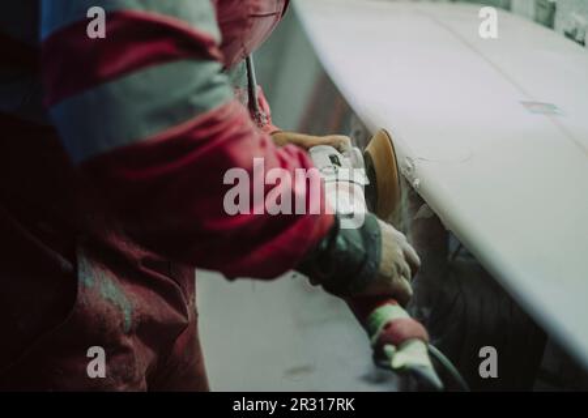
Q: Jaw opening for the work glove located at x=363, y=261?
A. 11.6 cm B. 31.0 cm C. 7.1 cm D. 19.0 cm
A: A
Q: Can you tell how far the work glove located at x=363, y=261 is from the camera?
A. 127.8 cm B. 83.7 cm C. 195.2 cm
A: A
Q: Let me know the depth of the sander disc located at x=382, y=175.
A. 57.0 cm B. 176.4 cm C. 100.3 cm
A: B
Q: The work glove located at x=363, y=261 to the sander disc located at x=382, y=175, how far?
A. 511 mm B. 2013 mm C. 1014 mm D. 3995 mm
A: A
